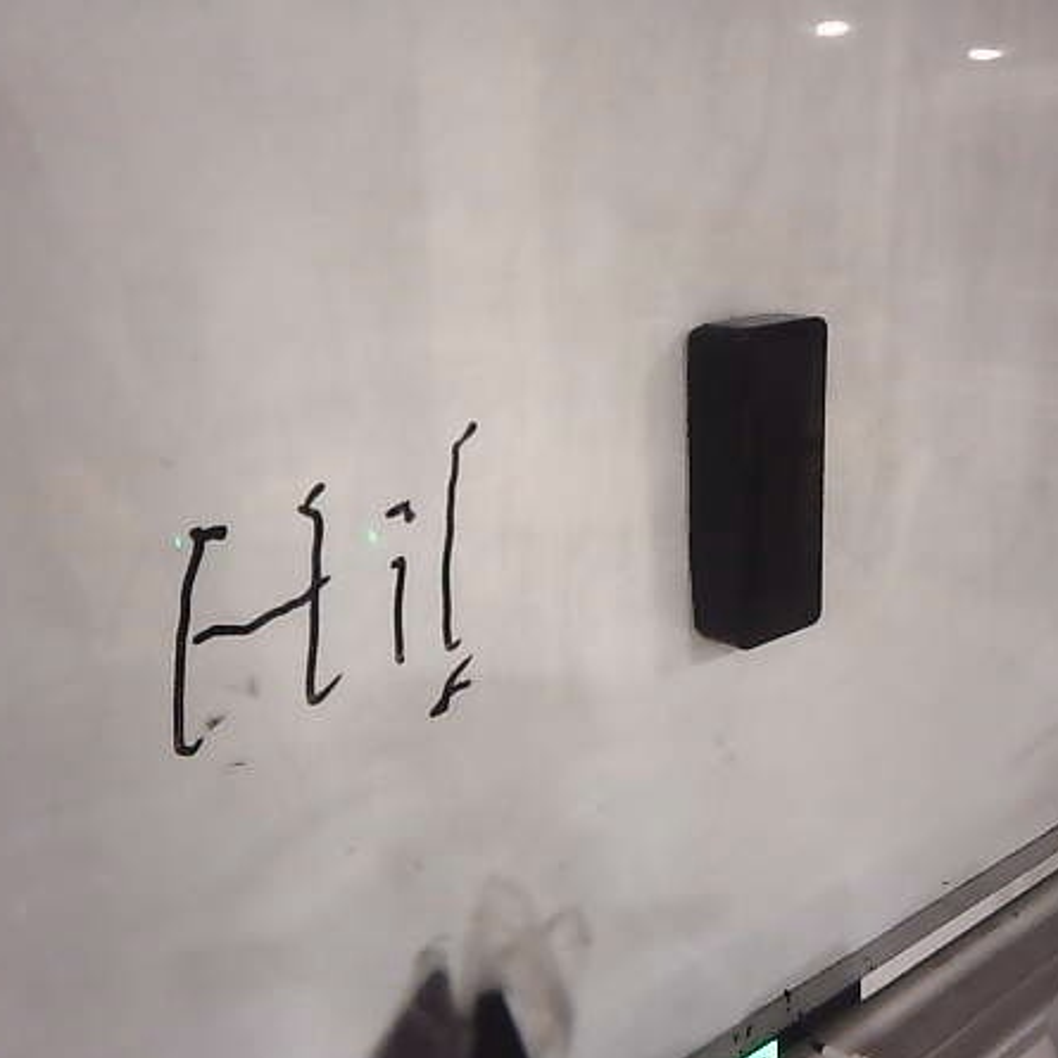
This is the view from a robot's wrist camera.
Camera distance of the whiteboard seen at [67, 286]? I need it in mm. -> about 268 millimeters
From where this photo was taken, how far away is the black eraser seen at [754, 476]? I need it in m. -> about 0.404 meters
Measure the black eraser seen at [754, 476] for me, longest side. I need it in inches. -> about 5.0 inches
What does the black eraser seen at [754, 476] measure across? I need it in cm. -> about 5.4 centimeters
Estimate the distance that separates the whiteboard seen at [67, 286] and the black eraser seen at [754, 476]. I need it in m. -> about 0.240 meters
